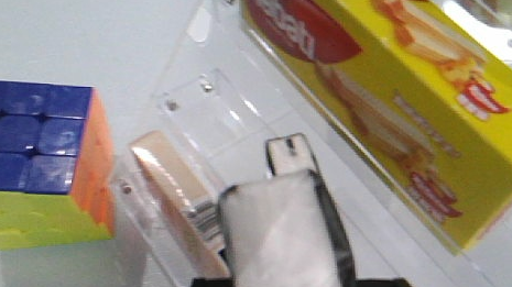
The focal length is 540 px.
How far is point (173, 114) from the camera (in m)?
0.390
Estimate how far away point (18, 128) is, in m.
0.368
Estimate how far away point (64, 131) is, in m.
0.369
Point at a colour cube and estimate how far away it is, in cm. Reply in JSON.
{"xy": [26, 147], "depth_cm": 36.0}
